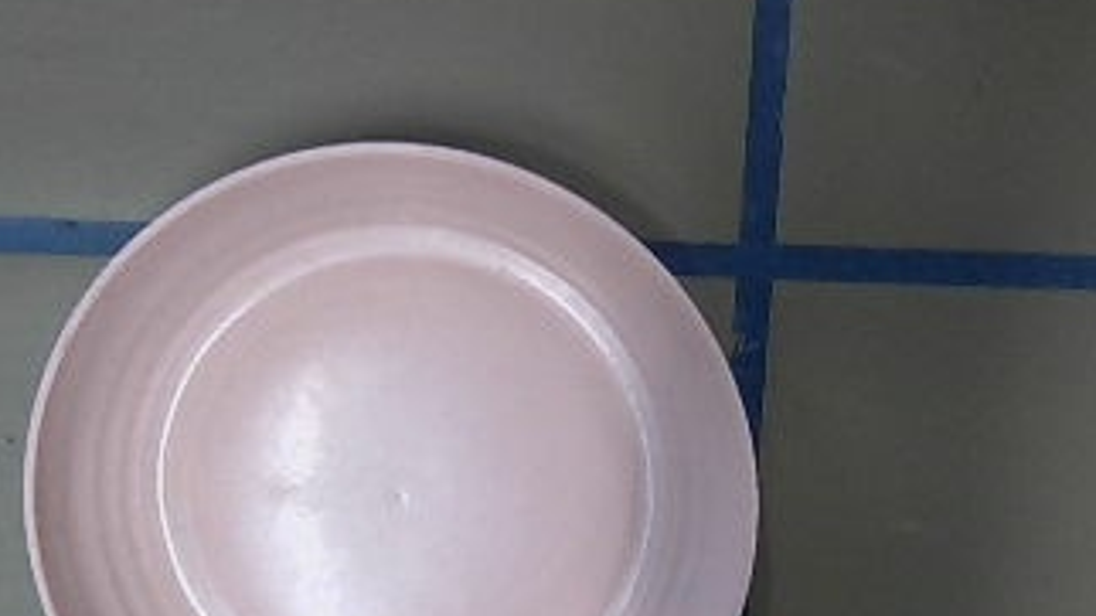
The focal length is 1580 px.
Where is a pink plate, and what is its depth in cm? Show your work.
Position in the image: (389, 484)
Opposite edges: (28, 500), (753, 500)
Size in pixels = 753 - 28 = 725 px
True size ~ 20.3 cm
Distance from the camera = focal length * true size / size in pixels = 1580 * 20.3 / 725 = 44.2 cm
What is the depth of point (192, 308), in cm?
43.9
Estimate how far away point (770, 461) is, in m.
0.457
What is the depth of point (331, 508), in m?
0.459
